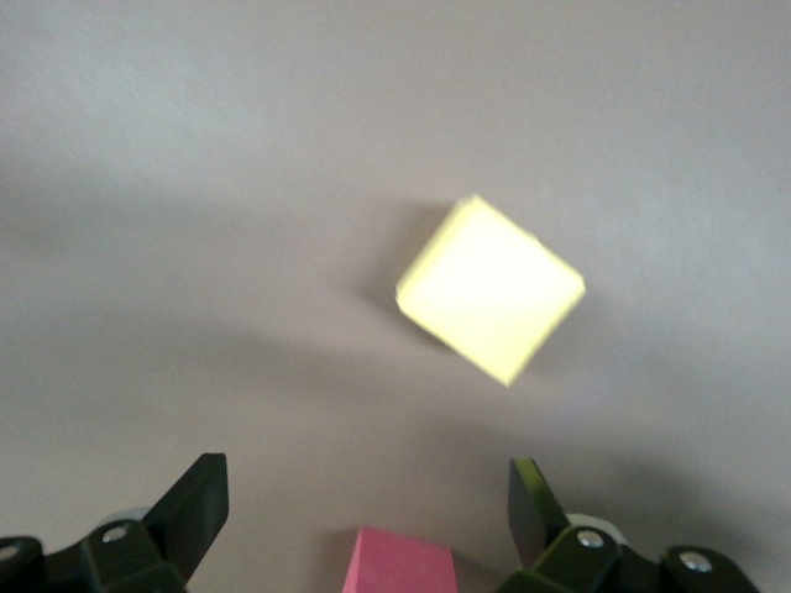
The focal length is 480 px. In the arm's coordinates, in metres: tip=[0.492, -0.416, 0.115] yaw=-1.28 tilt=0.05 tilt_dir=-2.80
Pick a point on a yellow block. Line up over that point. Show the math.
Yellow block: at (485, 287)
Where the gripper would land: (381, 377)
Error right in the image ≈ 0.050 m
Error up in the image ≈ 0.060 m
Image right, in the arm's axes = (cos(yaw), sin(yaw)) = (cos(-1.28), sin(-1.28)) = (0.287, -0.958)
Image up, in the arm's axes = (-sin(yaw), cos(yaw)) = (0.958, 0.287)
Move = error right × image right + error up × image up = 0.050 × (0.287, -0.958) + 0.060 × (0.958, 0.287) = (0.072, -0.031) m
Target = tip + move = (0.492, -0.416) + (0.072, -0.031) = (0.564, -0.447) m
Length of the move = √(0.072² + (-0.031)²) = 0.078 m
Already lined up (within 0.02 m)? 0.078 ≥ 0.02, so no
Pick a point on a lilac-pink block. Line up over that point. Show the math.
Lilac-pink block: at (391, 562)
Where the gripper would land: (381, 377)
Error right in the image ≈ 0.003 m
Error up in the image ≈ -0.100 m
Image right, in the arm's axes = (cos(yaw), sin(yaw)) = (cos(-1.28), sin(-1.28)) = (0.287, -0.958)
Image up, in the arm's axes = (-sin(yaw), cos(yaw)) = (0.958, 0.287)
Move = error right × image right + error up × image up = 0.003 × (0.287, -0.958) + (-0.100) × (0.958, 0.287) = (-0.095, -0.032) m
Target = tip + move = (0.492, -0.416) + (-0.095, -0.032) = (0.397, -0.448) m
Length of the move = √((-0.095)² + (-0.032)²) = 0.100 m
Already lined up (within 0.02 m)? 0.100 ≥ 0.02, so no
